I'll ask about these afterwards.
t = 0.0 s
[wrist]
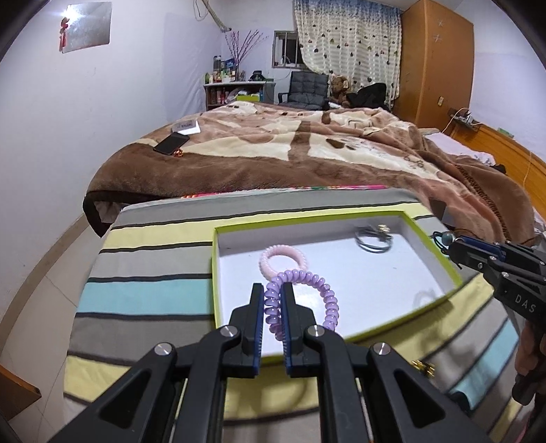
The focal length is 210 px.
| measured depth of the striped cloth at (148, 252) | 244mm. |
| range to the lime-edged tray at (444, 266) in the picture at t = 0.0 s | 211mm. |
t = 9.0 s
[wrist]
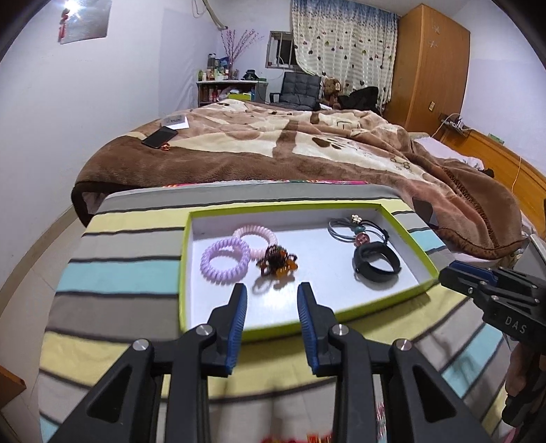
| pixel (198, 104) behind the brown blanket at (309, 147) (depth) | 1430mm. |
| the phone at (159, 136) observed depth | 690mm. |
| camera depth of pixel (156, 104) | 1528mm. |
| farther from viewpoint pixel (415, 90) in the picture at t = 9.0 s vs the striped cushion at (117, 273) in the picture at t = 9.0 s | Pixel (415, 90) in the picture at t = 9.0 s. |
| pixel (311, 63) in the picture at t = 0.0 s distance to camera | 1951mm. |
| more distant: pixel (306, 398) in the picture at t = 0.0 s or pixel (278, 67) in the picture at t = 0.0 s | Pixel (278, 67) in the picture at t = 0.0 s. |
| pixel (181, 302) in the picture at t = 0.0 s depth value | 194mm. |
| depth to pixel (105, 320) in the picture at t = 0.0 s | 159mm. |
